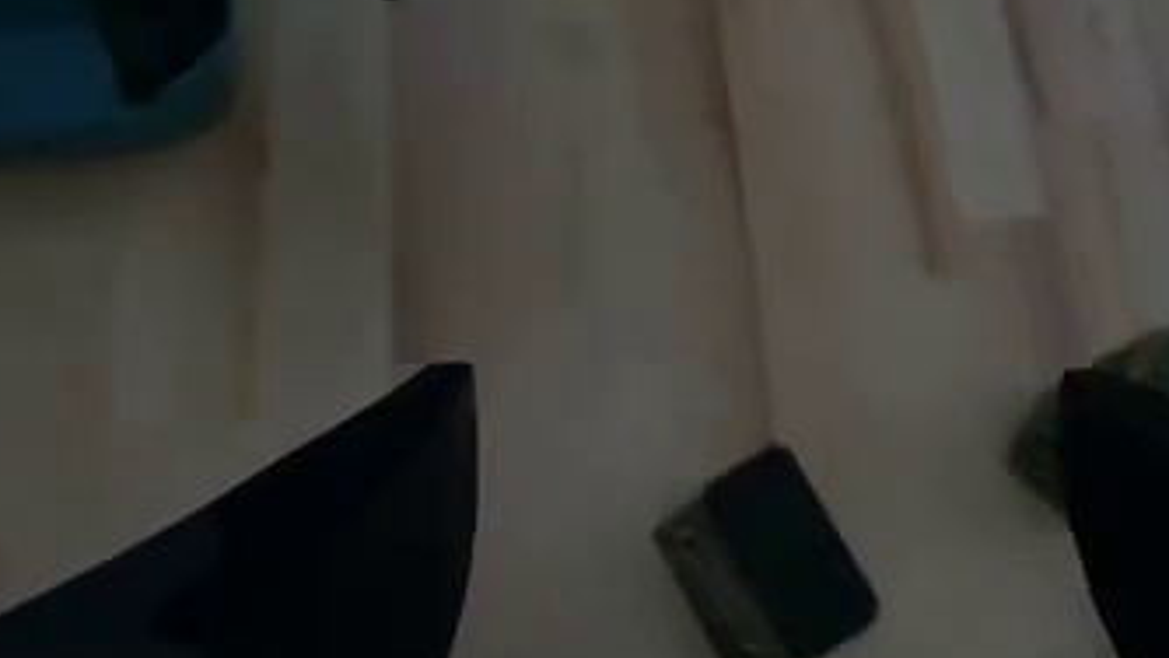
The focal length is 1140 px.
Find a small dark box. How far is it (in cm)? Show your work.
Pixel: (754, 547)
Edges: (714, 483), (814, 655)
Size in the image = √((814 − 714)² + (655 − 483)²) = 199 px
Physical size ≈ 5.5 cm
Depth = focal length × physical size ÷ size in the image = 1140 × 5.5 ÷ 199 = 31.5 cm
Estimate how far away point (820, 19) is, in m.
0.509
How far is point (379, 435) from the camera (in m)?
0.088
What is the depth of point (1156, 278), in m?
0.489
